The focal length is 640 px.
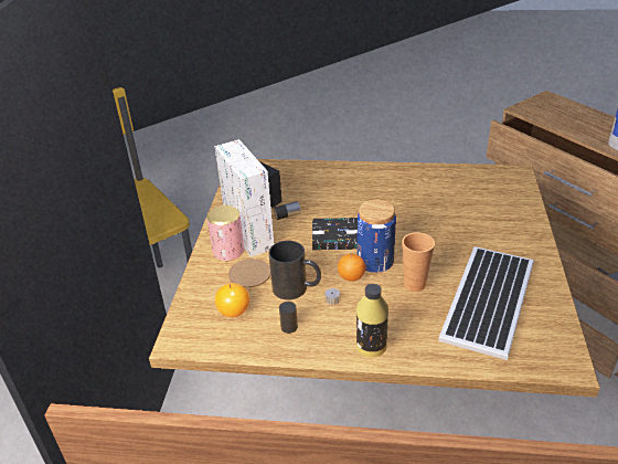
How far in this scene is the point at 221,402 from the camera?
2.265 meters

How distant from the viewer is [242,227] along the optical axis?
1.461 m

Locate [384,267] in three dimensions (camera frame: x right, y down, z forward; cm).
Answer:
(16.5, 7.8, 140.5)

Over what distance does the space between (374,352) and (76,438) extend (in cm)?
55.5

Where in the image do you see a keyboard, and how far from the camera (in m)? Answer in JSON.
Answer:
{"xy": [488, 303], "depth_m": 1.304}

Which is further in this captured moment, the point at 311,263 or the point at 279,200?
the point at 279,200

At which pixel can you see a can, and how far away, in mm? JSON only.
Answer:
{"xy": [225, 232], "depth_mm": 1416}

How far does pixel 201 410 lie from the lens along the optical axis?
7.352 feet

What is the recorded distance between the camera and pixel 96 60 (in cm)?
165.8

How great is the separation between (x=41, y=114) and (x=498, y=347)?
106.9 centimetres

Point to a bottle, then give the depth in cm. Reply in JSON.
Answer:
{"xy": [372, 323], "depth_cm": 116.7}

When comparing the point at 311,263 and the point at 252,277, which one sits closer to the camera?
the point at 311,263

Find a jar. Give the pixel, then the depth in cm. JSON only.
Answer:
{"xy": [376, 234], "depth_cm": 134.6}

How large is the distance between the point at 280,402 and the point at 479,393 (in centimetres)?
69.6

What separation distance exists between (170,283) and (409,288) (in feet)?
5.392

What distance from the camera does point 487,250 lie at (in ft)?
4.734

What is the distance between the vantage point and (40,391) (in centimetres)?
143.3

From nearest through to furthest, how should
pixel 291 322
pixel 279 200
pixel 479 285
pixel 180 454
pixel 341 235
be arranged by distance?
pixel 180 454 → pixel 291 322 → pixel 479 285 → pixel 341 235 → pixel 279 200

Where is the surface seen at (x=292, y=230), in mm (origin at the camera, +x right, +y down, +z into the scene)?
(-39, -4, 1553)

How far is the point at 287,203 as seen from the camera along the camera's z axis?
1.588 m

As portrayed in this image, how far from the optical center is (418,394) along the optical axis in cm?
226.2
